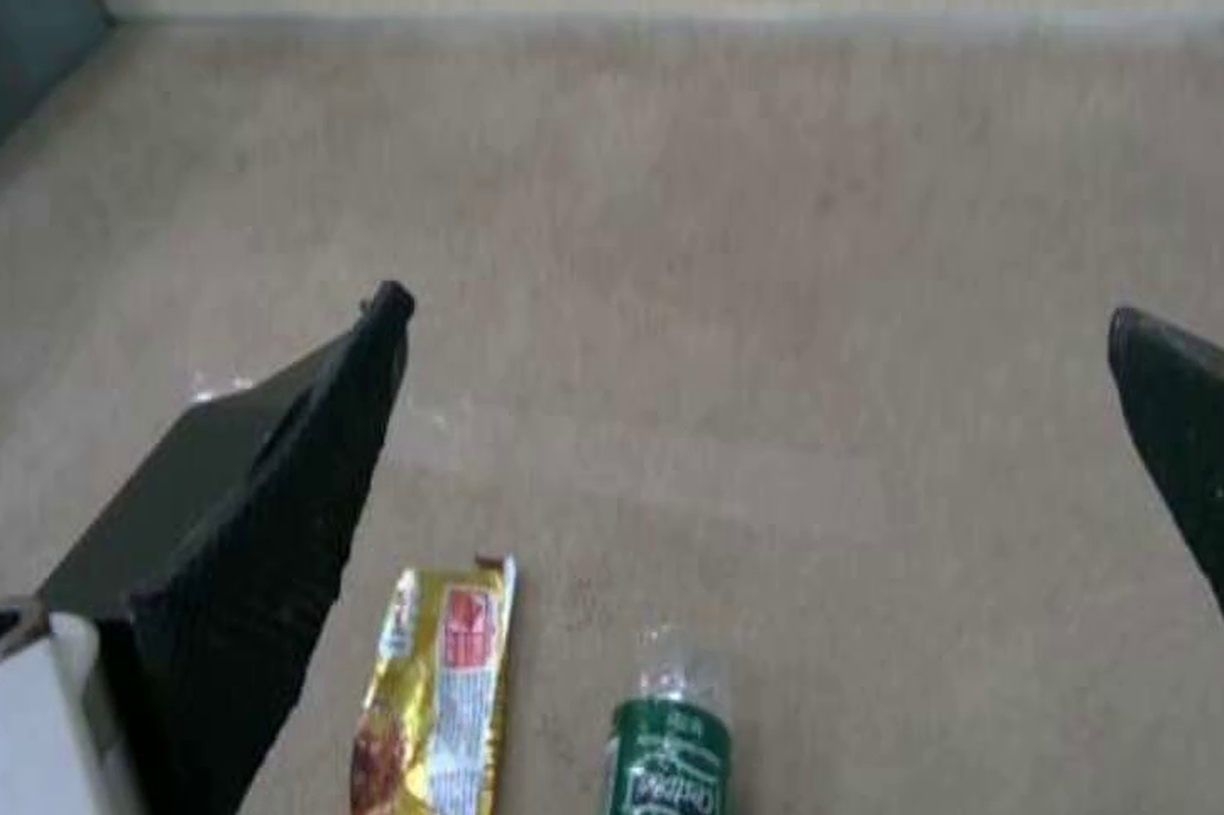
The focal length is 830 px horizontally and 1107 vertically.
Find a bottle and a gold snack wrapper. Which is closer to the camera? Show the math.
Bottle: at (666, 760), depth: about 36.4 cm
Gold snack wrapper: at (430, 722), depth: about 43.5 cm
Compare the depths: 36.4 < 43.5
Closer: bottle
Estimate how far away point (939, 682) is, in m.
0.439
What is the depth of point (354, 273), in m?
0.686
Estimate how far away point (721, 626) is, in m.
0.471
